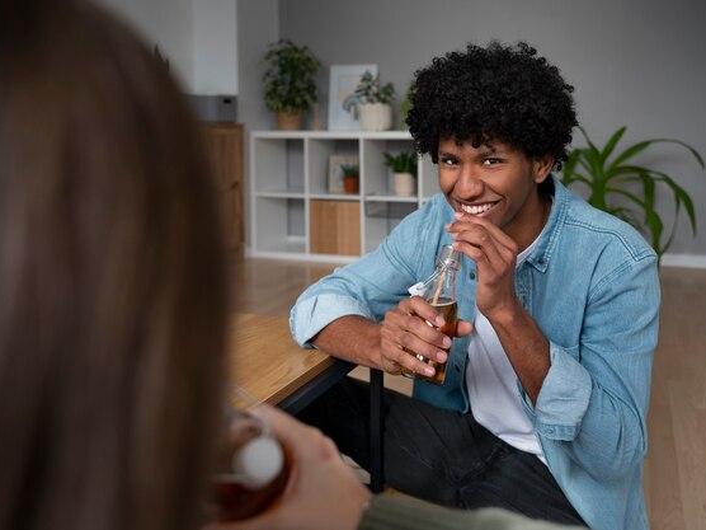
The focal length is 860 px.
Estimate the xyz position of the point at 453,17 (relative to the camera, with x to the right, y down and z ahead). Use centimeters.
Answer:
(69, -170, 587)

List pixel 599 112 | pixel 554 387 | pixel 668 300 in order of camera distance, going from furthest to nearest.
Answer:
pixel 599 112
pixel 668 300
pixel 554 387

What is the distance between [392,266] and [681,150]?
4.46 metres

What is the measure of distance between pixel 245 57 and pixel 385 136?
45.0 inches

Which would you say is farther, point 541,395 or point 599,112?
point 599,112

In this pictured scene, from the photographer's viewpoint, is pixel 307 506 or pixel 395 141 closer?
pixel 307 506

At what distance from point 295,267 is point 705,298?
8.33ft

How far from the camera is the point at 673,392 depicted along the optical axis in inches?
122

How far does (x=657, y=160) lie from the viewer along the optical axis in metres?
5.58

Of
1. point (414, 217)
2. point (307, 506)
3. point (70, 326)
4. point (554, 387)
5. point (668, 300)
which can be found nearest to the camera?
point (70, 326)

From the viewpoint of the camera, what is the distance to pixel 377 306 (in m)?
1.65

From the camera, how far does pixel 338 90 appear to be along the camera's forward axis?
6156mm

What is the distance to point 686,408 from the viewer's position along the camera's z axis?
293 centimetres

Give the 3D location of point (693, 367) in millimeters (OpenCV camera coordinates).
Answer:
(1362, 411, 3398)

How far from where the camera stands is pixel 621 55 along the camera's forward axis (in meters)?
5.56

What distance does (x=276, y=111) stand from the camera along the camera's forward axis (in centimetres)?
604

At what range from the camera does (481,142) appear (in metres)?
1.54

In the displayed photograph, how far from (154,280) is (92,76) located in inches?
3.4

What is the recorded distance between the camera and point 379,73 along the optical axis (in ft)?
19.9

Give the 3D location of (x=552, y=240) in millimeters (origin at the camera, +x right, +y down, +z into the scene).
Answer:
(343, -41, 1464)

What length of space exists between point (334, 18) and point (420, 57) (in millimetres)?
711

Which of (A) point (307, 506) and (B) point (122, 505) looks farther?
(A) point (307, 506)

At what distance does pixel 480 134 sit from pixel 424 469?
619 mm
